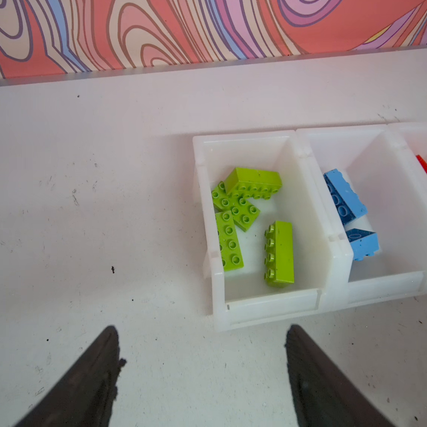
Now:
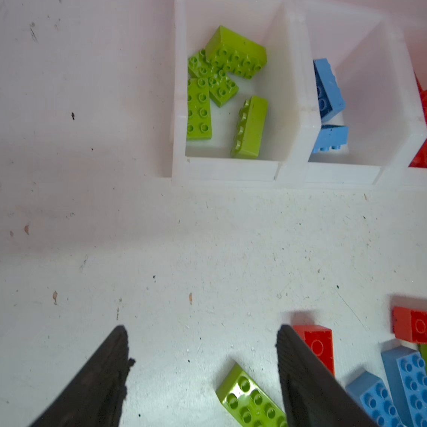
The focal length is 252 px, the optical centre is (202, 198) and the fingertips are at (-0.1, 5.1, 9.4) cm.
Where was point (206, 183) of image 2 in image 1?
[248, 323]
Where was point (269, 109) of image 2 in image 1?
[294, 228]
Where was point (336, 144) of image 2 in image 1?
[370, 252]
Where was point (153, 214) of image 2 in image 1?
[198, 362]
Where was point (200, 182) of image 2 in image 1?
[242, 324]
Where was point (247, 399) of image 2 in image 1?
out of view
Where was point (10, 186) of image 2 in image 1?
[59, 356]
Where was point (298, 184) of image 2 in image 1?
[342, 305]
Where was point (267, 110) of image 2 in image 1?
[292, 231]
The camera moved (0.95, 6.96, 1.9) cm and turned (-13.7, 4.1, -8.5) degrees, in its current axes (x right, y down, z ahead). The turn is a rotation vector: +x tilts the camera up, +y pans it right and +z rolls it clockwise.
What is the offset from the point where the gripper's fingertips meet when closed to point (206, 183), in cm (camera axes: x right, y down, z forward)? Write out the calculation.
Match in image 1: (248, 323)
Lens distortion: small, but non-square pixels can throw off triangulation
Depth by eye ~ 24.4 cm
Right of the camera ~ 0.4 cm
Down from the camera ~ -1.3 cm
From the fingertips = (right, down, depth) - fingertips = (0.4, -1.3, 24.4) - (-0.1, 5.1, 9.4) = (0.5, -6.4, 15.0) cm
If I closed now, would that point be between the fingertips? no
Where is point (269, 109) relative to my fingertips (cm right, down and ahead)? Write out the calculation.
Match in image 1: (294, 228)
Lens distortion: small, but non-square pixels can throw off triangulation
Depth by eye ~ 28.0 cm
Right of the camera ~ 7.4 cm
Down from the camera ~ -9.3 cm
From the fingertips = (right, down, depth) - fingertips = (7.4, -9.3, 28.0) - (-0.1, 5.1, 9.4) = (7.5, -14.4, 18.6) cm
If I closed now, would that point be between the fingertips? no
